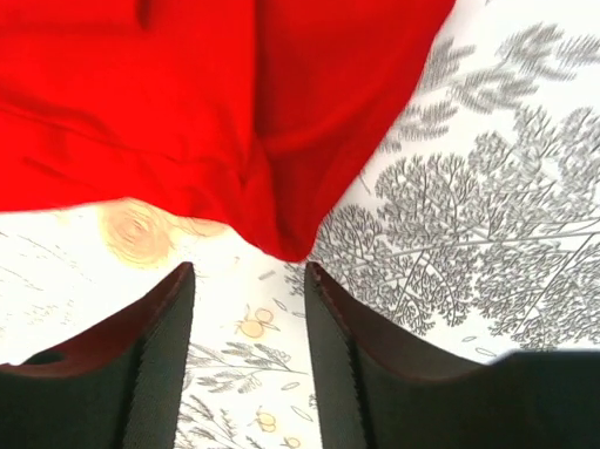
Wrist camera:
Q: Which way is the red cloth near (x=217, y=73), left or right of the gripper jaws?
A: left
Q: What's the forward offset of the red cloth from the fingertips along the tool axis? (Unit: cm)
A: 8.1
